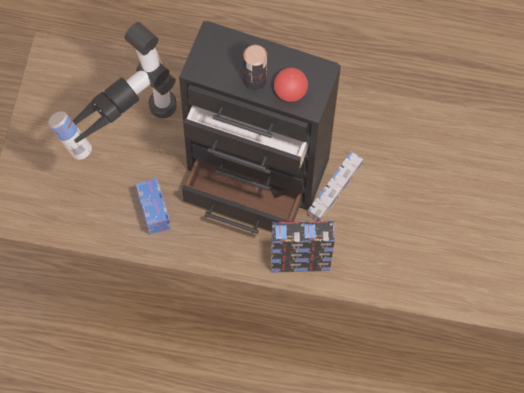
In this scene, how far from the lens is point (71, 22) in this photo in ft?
16.773

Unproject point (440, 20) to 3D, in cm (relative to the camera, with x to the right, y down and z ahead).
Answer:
(61.4, -60.5, 512.9)

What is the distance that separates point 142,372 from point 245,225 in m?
0.968

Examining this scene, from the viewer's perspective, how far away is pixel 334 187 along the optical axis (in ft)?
12.870

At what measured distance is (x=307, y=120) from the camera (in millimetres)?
3456

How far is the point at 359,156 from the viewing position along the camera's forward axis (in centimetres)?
401.0

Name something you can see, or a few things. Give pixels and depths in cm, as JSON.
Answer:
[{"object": "can", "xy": [255, 67], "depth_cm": 336.4}]

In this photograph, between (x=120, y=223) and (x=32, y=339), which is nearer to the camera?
(x=120, y=223)

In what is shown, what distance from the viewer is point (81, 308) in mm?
4717

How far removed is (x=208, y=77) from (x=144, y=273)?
140.2 centimetres

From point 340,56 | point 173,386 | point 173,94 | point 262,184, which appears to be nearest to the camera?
point 262,184

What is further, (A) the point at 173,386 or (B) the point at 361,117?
(A) the point at 173,386

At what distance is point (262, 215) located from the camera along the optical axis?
383.0cm

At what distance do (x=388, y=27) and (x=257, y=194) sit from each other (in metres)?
1.382

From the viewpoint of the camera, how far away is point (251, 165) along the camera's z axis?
11.749ft

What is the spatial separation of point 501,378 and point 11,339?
1538mm

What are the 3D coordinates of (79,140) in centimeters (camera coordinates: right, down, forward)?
(-45.2, -13.9, 368.0)

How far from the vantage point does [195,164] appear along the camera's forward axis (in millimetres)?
3900
